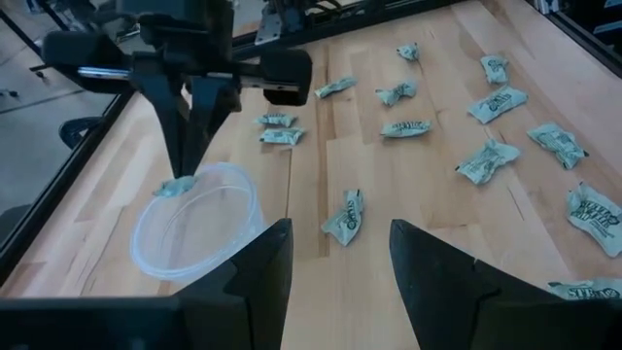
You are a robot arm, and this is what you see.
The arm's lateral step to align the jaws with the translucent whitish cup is 0.12m to the left.
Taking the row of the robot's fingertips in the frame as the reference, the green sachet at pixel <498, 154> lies above it.
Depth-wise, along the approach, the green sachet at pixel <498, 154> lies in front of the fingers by 0.19m.
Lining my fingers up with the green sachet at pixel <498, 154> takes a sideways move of 0.17m to the right.
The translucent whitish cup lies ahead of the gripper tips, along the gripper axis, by 0.17m.
